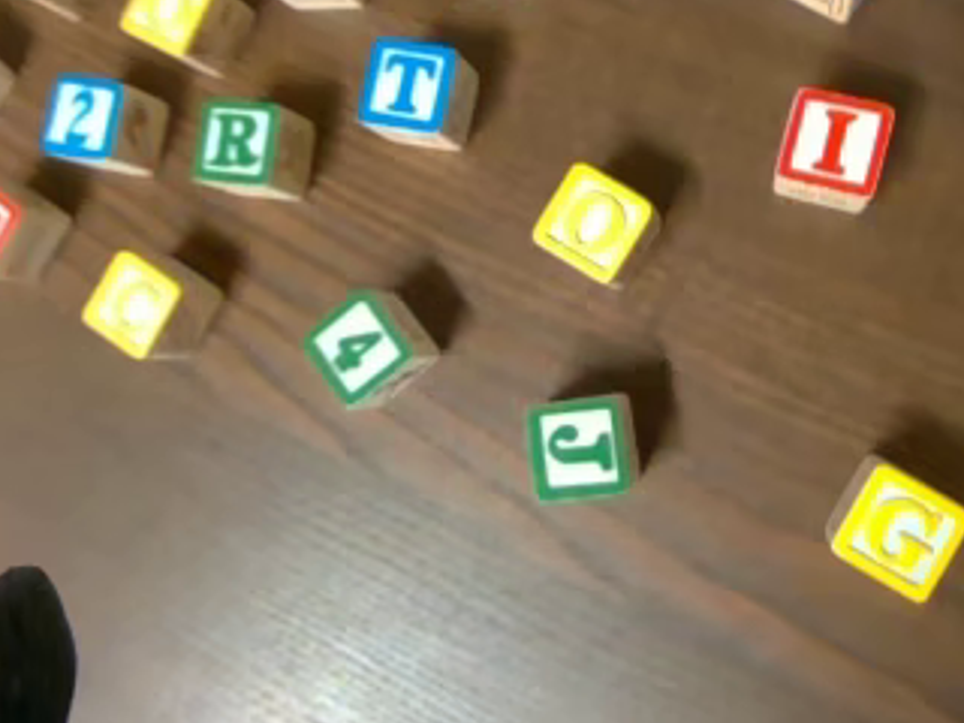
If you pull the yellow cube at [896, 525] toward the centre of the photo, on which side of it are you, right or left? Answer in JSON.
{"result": "left"}

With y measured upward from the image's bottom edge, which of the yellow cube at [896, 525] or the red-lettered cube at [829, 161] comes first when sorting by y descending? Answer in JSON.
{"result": "the red-lettered cube"}

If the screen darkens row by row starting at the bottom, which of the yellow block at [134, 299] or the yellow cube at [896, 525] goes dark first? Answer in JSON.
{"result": "the yellow cube"}

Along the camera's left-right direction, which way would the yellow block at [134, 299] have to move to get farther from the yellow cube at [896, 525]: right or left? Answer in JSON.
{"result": "left"}

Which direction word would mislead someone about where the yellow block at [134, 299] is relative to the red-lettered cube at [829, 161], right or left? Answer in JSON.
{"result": "right"}

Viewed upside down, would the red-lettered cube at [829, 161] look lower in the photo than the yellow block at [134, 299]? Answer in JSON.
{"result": "yes"}

